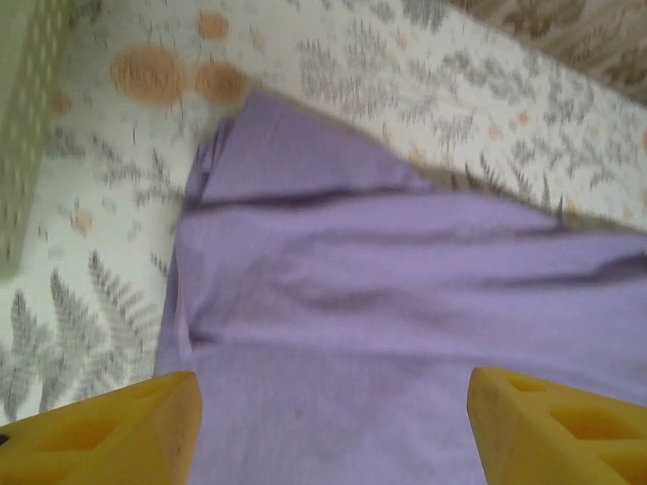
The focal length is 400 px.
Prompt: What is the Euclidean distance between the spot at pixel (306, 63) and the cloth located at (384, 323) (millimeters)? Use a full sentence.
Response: The distance from the spot at pixel (306, 63) to the cloth located at (384, 323) is 189 millimeters.

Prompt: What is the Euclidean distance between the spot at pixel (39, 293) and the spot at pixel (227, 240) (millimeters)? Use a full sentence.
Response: The distance from the spot at pixel (39, 293) to the spot at pixel (227, 240) is 97 millimeters.

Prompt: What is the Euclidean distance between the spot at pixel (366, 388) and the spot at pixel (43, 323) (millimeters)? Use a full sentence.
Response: The distance from the spot at pixel (366, 388) to the spot at pixel (43, 323) is 186 millimeters.

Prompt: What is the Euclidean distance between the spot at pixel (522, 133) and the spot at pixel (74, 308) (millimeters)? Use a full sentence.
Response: The distance from the spot at pixel (522, 133) to the spot at pixel (74, 308) is 361 millimeters.

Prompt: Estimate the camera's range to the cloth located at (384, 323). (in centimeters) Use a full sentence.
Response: Measured from the camera, the cloth located at (384, 323) is 26.8 centimeters away.

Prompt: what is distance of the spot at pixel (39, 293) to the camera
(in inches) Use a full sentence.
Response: Looking through the camera, the spot at pixel (39, 293) is about 7.8 inches away.

